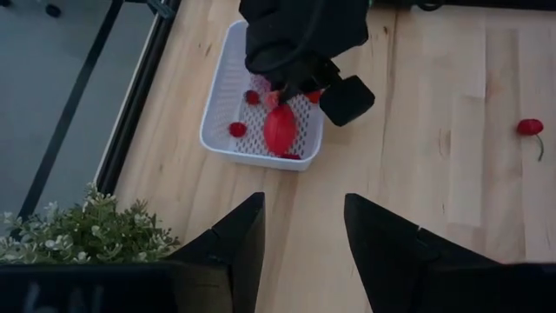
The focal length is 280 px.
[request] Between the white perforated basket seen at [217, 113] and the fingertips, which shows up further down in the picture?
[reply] the fingertips
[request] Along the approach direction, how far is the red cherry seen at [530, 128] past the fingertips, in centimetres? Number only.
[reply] 27
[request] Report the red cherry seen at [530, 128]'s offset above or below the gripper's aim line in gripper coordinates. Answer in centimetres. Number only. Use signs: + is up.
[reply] -3
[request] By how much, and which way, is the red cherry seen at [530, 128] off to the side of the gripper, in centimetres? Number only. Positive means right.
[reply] +33
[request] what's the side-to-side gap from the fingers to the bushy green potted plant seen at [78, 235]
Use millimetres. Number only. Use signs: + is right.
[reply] -176
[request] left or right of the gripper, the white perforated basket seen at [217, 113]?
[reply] left
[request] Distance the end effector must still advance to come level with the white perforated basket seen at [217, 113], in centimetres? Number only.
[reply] 30
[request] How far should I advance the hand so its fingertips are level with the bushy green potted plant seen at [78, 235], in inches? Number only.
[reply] 4
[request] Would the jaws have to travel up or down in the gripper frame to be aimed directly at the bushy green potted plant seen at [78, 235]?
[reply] down
